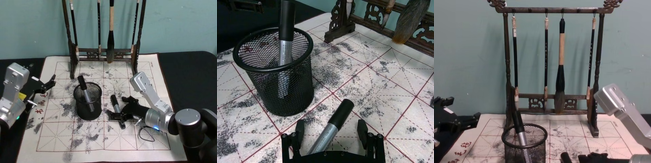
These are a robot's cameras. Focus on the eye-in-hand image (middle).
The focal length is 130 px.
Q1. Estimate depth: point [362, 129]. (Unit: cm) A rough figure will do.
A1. 15

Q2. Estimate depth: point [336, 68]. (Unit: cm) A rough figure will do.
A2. 27

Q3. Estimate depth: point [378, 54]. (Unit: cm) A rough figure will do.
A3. 30

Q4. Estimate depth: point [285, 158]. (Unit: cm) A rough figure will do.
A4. 12

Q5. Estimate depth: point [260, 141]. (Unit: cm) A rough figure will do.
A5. 17

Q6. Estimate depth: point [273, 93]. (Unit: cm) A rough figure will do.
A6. 16

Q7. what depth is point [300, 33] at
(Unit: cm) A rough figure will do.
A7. 18

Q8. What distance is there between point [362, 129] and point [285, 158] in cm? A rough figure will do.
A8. 8

